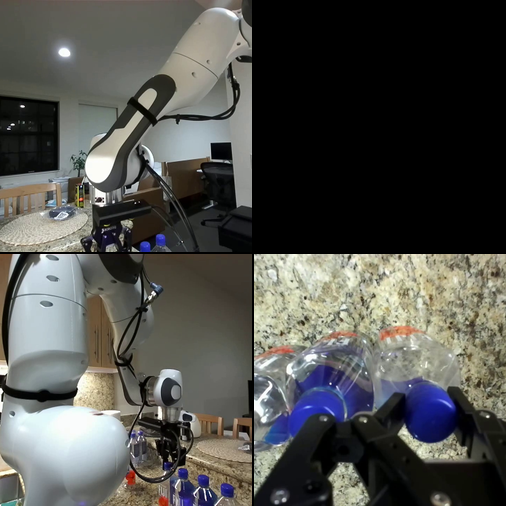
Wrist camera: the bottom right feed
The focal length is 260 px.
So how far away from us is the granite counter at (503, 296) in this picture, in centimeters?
29.7cm

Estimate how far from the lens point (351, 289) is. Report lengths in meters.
0.290m

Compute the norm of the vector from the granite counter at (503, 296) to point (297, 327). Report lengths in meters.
0.242m

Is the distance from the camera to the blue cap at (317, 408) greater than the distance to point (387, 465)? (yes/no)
yes

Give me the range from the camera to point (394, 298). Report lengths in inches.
11.6in

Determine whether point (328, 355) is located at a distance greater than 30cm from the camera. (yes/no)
no

